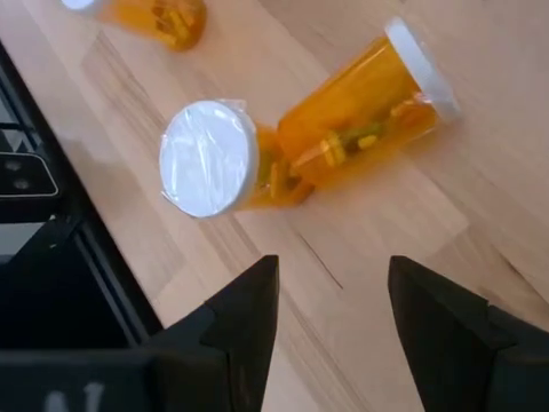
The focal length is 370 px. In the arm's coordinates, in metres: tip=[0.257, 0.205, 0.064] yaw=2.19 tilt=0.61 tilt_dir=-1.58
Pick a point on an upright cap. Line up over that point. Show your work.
Upright cap: pixel (209, 159)
Where the gripper would land: (406, 243)
Error right in the image ≈ -0.055 m
Error up in the image ≈ 0.034 m
Image right, in the arm's axes = (cos(yaw), sin(yaw)) = (cos(2.19), sin(2.19)) = (-0.580, 0.814)
Image up, in the arm's axes = (-sin(yaw), cos(yaw)) = (-0.814, -0.580)
Move = error right · image right + error up · image up = -0.055 · (-0.580, 0.814) + 0.034 · (-0.814, -0.580) = (0.004, -0.064) m
New position = tip + move = (0.257, 0.205) + (0.004, -0.064) = (0.261, 0.141) m
Distance to move = √(0.004² + (-0.064)²) = 0.064 m
Lined up before moving (within 0.02 m)? 0.064 ≥ 0.02, so no
